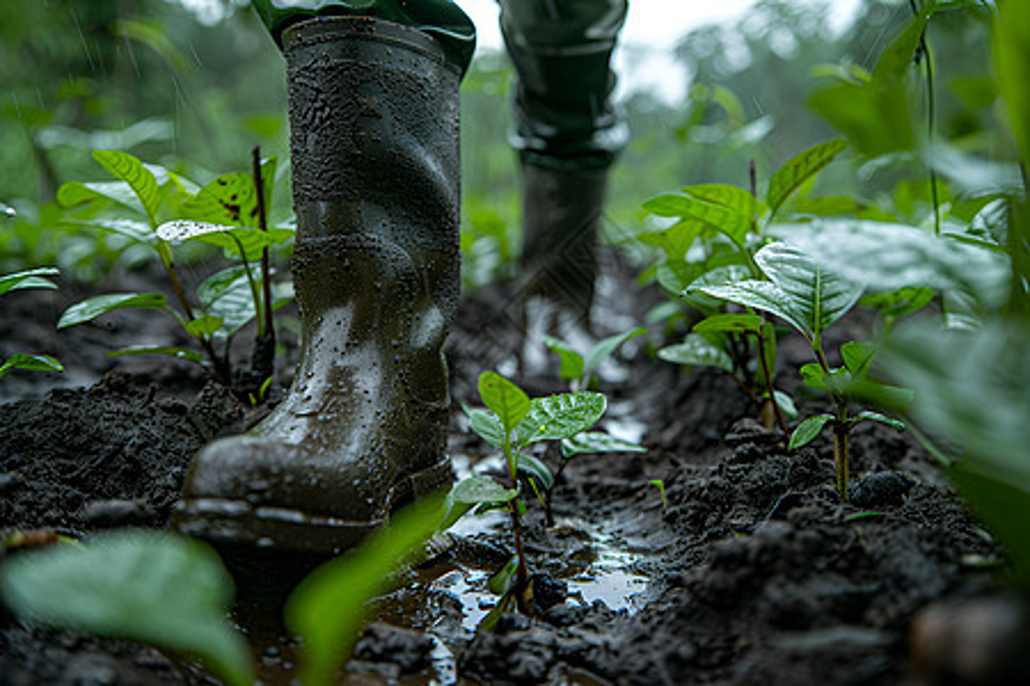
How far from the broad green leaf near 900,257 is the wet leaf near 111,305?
53.8 cm.
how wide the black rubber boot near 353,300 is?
11.0 cm.
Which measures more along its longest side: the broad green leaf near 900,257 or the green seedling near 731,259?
The green seedling.
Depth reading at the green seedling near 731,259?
73.6 cm.
